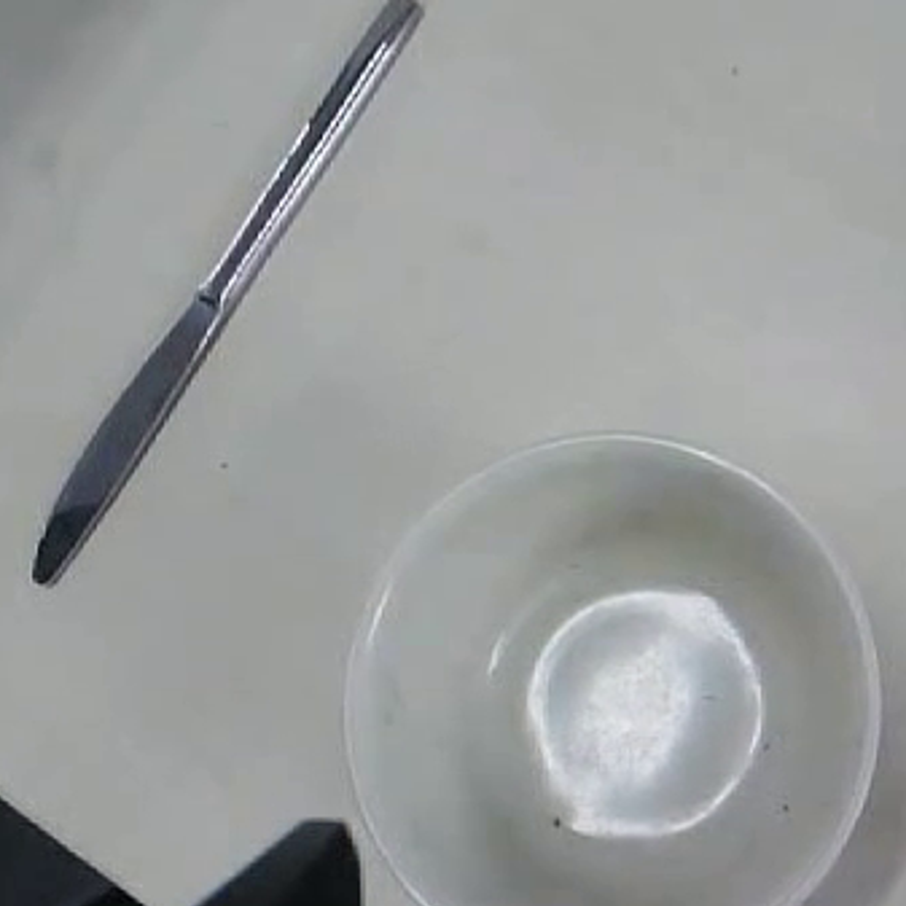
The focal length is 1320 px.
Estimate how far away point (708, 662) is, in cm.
34.7
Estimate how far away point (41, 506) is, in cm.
41.1
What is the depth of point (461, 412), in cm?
38.3
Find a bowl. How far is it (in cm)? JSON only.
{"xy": [611, 670], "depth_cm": 35.2}
